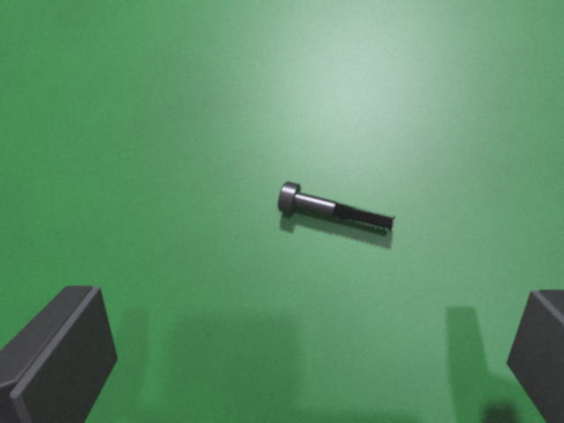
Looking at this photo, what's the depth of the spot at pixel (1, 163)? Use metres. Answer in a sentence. The spot at pixel (1, 163) has a depth from the camera of 0.167 m.
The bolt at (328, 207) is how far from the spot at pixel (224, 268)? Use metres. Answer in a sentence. The distance of the spot at pixel (224, 268) from the bolt at (328, 207) is about 0.044 m.
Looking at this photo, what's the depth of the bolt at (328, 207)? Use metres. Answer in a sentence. Measured from the camera, the bolt at (328, 207) is 0.128 m away.
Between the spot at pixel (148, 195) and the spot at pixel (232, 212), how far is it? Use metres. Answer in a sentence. The distance of the spot at pixel (232, 212) from the spot at pixel (148, 195) is about 0.036 m.
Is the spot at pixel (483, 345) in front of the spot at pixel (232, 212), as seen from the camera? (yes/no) Yes.
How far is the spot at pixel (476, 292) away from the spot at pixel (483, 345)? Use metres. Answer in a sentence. The segment joining the spot at pixel (476, 292) and the spot at pixel (483, 345) has a length of 0.016 m.
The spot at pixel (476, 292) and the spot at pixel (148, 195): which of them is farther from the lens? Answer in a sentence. For the spot at pixel (476, 292) versus the spot at pixel (148, 195), the deeper object is the spot at pixel (148, 195).
